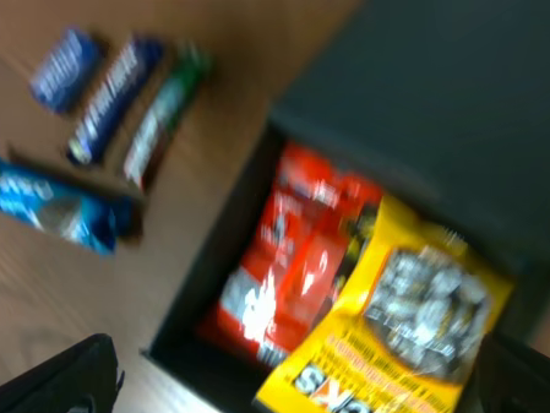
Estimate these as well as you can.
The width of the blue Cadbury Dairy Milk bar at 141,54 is 2.9 cm.
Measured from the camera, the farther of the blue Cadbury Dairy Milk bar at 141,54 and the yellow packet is the blue Cadbury Dairy Milk bar.
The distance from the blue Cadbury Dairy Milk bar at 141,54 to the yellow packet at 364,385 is 33.1 cm.
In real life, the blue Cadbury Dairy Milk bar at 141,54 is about 13.2 cm long.
